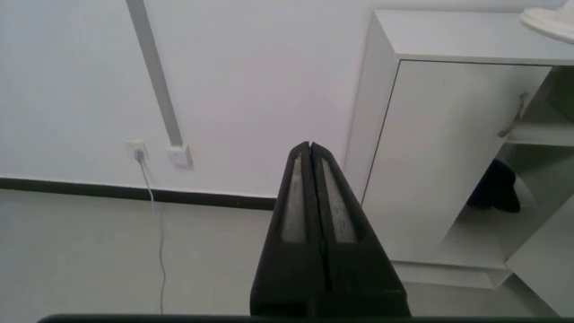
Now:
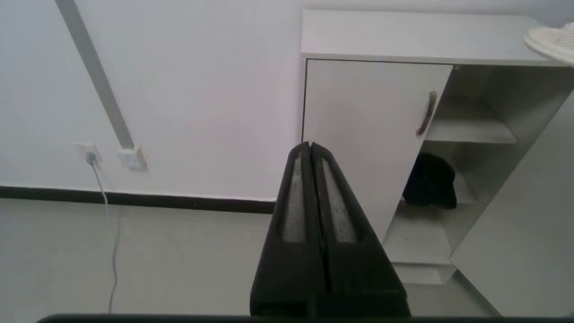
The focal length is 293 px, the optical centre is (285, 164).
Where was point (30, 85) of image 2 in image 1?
[88, 83]
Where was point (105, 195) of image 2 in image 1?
[151, 191]
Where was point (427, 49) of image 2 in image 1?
[523, 50]
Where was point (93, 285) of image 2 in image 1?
[142, 281]
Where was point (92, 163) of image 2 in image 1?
[140, 160]
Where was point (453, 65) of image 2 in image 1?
[552, 67]
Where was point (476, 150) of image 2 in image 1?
[539, 153]
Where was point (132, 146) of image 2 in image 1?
[181, 144]
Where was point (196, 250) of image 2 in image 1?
[241, 248]
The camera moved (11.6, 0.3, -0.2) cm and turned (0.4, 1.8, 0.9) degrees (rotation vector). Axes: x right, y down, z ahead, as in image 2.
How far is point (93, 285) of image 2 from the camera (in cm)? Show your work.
Match in image 1: (142, 281)
Lens distortion: small
Without the rotation = (142, 281) rotated by (-0.4, -1.8, -0.9) degrees = (132, 288)
Parallax in x = 132 - 93 = 39 px
Pixels from centre = 132 - 285 = -153 px
Depth = (focal length × move right - pixels from centre × move ahead) / parallax = (293 × 11.6 - (-153) × (-0.2)) / 39 = (3398.8 - 30.6) / 39 = 3368.2 / 39 = 86.4 cm
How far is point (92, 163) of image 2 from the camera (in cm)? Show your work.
Match in image 1: (140, 160)
Lens distortion: small
Without the rotation = (140, 160) rotated by (-0.4, -1.8, -0.9) degrees = (128, 164)
Parallax in x = 128 - 92 = 36 px
Pixels from centre = 128 - 285 = -157 px
Depth = (focal length × move right - pixels from centre × move ahead) / parallax = (293 × 11.6 - (-157) × (-0.2)) / 36 = (3398.8 - 31.4) / 36 = 3367.4 / 36 = 93.5 cm
